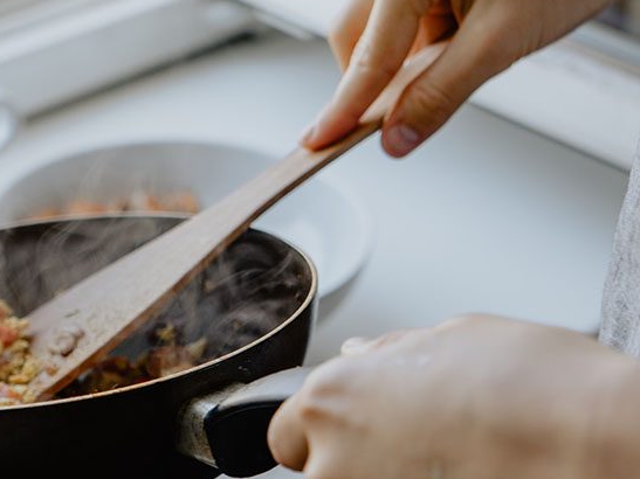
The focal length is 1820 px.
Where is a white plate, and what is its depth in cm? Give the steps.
Location: (207, 180)
Opposite edges: (21, 176), (369, 233)
Span in the image = sqrt((369 - 21)**2 + (233 - 176)**2) = 353 px
Real span ~ 18.4 cm
Depth = focal length * real span / span in the image = 1820 * 18.4 / 353 = 94.9 cm
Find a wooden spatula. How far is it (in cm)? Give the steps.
Location: (178, 255)
Opposite edges: (31, 384), (441, 48)
Span in the image = sqrt((441 - 31)**2 + (384 - 48)**2) = 530 px
Real span ~ 23.0 cm
Depth = focal length * real span / span in the image = 1820 * 23.0 / 530 = 79.0 cm
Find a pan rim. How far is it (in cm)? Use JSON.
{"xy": [43, 403], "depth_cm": 68.9}
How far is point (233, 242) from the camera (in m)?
0.81
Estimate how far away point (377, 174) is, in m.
1.03
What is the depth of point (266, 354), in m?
0.72
